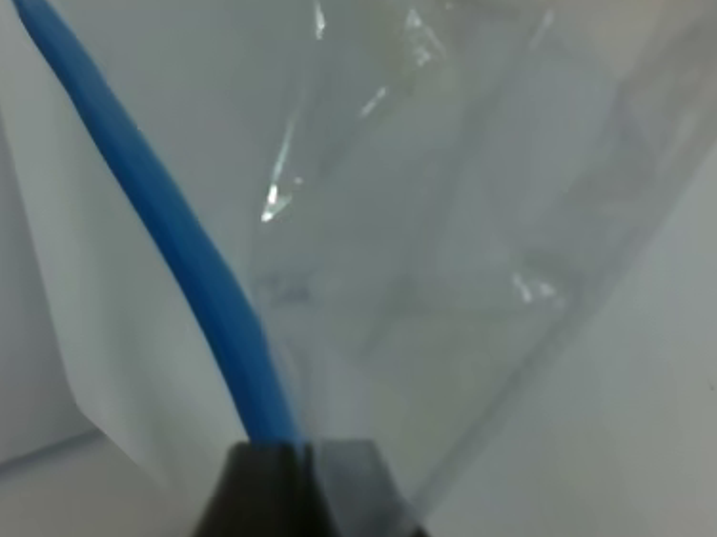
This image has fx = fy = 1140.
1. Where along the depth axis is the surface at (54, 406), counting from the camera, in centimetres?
72.2
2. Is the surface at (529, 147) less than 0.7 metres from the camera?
yes
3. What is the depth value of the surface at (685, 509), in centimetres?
29.7
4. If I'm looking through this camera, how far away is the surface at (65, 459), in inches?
37.9
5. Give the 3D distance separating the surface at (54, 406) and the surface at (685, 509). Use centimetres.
50.6
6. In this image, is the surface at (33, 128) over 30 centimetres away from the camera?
yes
